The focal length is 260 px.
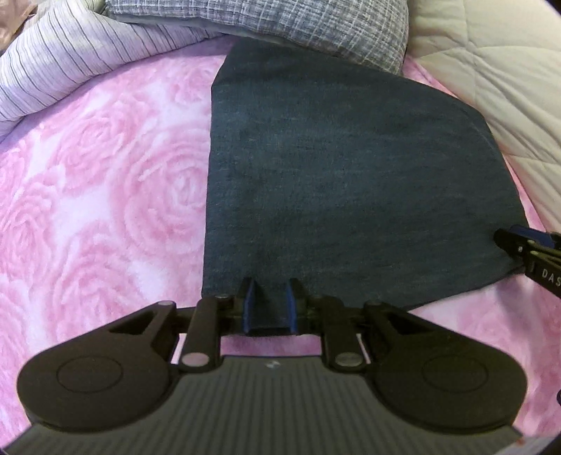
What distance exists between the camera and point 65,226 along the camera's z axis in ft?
0.60

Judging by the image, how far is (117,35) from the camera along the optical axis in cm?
22.1

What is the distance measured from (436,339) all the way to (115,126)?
12.24 inches

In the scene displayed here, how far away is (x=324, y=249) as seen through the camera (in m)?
0.17

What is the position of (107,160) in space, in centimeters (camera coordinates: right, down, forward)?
(-16.2, -6.3, 21.2)

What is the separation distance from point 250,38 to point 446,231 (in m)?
0.28

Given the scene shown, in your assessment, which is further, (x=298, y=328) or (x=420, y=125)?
(x=420, y=125)

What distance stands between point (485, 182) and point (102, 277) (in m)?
0.36

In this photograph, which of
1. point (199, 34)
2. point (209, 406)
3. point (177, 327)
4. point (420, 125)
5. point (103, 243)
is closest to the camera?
point (209, 406)

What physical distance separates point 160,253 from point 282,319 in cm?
10.0

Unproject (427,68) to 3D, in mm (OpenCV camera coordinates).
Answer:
(255, -261, 321)

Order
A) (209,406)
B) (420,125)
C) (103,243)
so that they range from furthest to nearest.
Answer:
(420,125), (103,243), (209,406)

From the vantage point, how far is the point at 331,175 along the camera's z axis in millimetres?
191

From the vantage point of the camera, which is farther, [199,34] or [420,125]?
[199,34]

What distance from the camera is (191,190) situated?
0.20m

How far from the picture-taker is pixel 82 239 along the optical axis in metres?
0.18

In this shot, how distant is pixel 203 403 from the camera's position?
0.148 feet

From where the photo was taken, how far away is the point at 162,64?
10.85 inches

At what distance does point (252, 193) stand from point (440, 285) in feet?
0.52

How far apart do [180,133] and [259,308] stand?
6.95 inches

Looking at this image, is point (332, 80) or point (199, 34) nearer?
point (332, 80)

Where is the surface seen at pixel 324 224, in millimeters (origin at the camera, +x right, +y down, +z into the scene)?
(35, 0, 179)

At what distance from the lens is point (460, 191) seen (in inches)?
7.60
